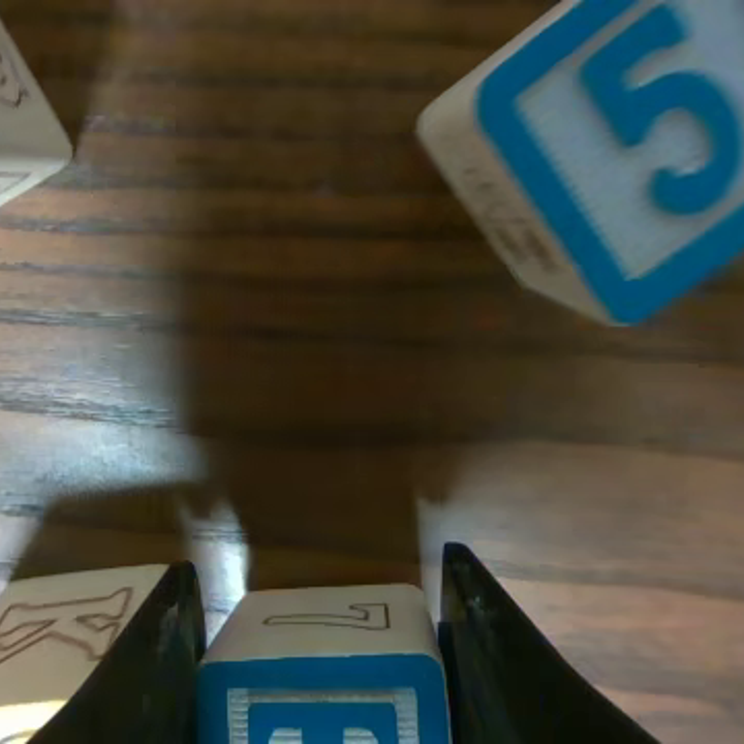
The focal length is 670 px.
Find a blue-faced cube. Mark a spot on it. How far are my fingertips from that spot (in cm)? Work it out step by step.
Where the fingertips would meet: pixel (299, 615), depth ≈ 9.5 cm
Blue-faced cube: pixel (319, 674), depth ≈ 7.7 cm
Ahead = object depth - fingertip depth = 7.7 - 9.5 = -1.8 cm
Right of the fingertips ≈ 0.2 cm
Down from the fingertips ≈ 0.0 cm
Straight-line distance = sqrt(ahead^2 + right^2 + down^2) = sqrt((-1.8)^2 + 0.2^2 + 0.0^2) = 1.8 cm
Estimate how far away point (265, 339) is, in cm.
10.1
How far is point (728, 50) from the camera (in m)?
0.063
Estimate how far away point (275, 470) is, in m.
0.107
